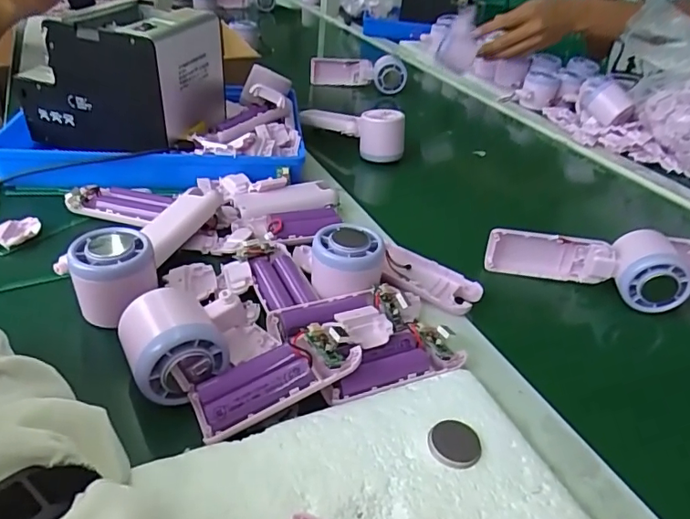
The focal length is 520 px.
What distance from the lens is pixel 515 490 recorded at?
0.28 meters

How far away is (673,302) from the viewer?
440 millimetres

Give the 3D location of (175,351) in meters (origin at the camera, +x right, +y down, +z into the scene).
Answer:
(-0.099, 0.054, 0.305)

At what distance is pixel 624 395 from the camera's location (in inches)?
20.78

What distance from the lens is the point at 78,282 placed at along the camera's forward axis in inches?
14.01

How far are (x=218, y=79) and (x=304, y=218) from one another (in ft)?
0.71

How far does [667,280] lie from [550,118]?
0.47 meters

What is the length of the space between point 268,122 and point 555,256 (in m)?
0.34

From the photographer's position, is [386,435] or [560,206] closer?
[386,435]

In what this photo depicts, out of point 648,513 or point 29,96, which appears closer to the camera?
point 648,513

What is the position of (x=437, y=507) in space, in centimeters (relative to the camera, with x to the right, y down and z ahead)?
(4.8, 13.0, 27.3)

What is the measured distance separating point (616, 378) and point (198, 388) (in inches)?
16.55

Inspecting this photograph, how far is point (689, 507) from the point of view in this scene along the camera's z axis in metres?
0.52

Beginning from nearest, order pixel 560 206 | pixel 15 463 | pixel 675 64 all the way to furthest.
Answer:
pixel 15 463 < pixel 675 64 < pixel 560 206

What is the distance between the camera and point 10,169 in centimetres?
51.3

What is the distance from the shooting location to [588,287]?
47.6 cm

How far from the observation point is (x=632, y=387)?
525 millimetres

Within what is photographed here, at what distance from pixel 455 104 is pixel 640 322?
2.276ft

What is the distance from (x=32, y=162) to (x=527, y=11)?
0.74 m

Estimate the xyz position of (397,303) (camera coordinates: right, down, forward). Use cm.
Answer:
(4.0, 3.4, 39.7)

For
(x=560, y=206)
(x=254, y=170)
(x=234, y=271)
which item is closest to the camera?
(x=234, y=271)

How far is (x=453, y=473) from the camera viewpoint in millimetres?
290

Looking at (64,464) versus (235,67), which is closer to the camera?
(64,464)
